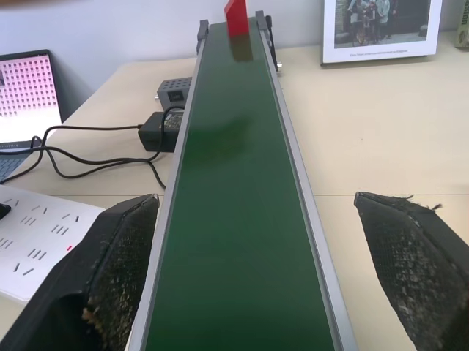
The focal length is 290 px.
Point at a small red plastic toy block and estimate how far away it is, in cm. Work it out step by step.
Pixel: (239, 25)
Edges: (226, 19), (247, 16)
Apparent span = √((247 − 226)² + (19 − 16)²) = 21 px
Real span ≈ 3.5 cm
Distance = focal length × real span / apparent span = 290 × 3.5 / 21 = 48.3 cm
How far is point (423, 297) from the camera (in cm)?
6.6
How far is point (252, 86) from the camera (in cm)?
31.2
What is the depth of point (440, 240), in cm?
6.3
